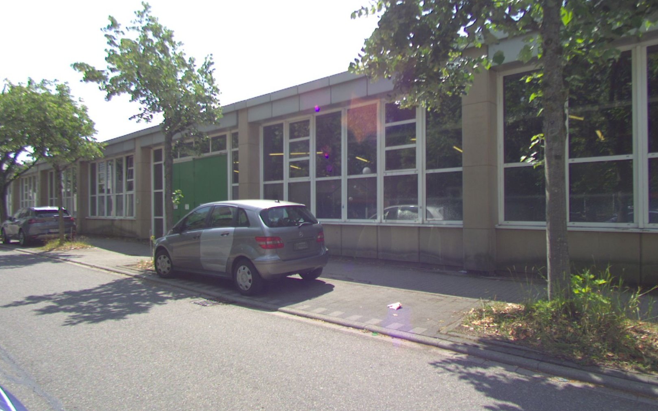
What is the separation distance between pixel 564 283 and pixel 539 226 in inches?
43.2

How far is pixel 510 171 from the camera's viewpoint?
8.32 m

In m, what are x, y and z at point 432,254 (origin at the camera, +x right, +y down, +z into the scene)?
(2.33, 1.07, 9.12)

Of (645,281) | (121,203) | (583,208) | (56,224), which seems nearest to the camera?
(645,281)

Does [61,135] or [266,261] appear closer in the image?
[266,261]

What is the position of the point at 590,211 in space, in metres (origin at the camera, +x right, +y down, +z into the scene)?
(4.82, 0.11, 7.44)

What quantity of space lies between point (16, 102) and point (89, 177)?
29.5ft

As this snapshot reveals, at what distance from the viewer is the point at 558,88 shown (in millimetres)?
4482

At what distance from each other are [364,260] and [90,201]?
1954 centimetres

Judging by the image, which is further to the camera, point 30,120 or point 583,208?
point 30,120

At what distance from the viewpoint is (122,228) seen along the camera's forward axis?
2008 centimetres

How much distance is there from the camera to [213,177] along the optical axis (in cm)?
1511

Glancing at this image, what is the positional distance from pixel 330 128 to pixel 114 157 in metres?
11.9

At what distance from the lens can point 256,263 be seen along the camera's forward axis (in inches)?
260

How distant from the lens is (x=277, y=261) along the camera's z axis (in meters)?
6.65

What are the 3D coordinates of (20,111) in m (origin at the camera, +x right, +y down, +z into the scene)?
(-11.46, -3.38, 15.23)

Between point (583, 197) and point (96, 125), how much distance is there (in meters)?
15.6

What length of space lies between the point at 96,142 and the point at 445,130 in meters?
13.8

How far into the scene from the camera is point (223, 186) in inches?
582

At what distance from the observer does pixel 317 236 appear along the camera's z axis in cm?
748

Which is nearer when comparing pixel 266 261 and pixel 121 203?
pixel 266 261

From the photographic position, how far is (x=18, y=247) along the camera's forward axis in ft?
59.3

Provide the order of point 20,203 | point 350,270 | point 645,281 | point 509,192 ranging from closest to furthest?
point 645,281 < point 509,192 < point 350,270 < point 20,203
